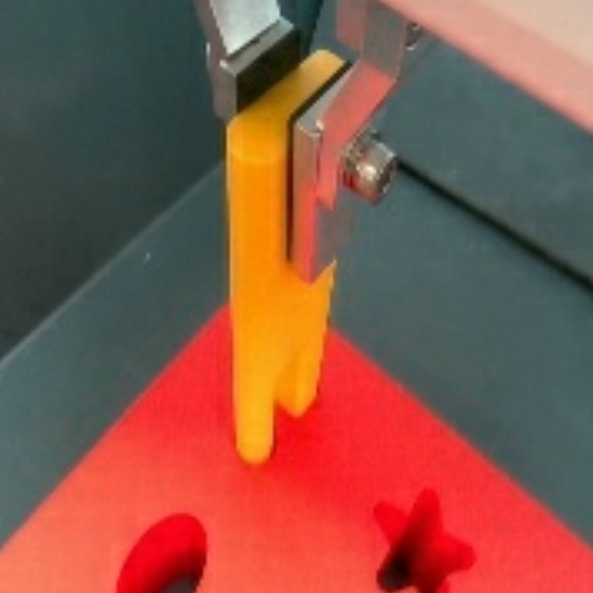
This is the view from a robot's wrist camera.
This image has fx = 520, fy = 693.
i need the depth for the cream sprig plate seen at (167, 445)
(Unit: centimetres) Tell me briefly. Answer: There isn't a cream sprig plate in this view.
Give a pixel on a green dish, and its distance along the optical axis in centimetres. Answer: I don't see any green dish in this image.
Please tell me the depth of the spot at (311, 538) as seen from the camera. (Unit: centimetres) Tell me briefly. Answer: About 19.0 cm from the camera.
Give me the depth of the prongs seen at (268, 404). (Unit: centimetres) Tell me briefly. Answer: Depth: 18.3 cm.
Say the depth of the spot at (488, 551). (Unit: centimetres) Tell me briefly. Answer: Estimated at 19.2 cm.
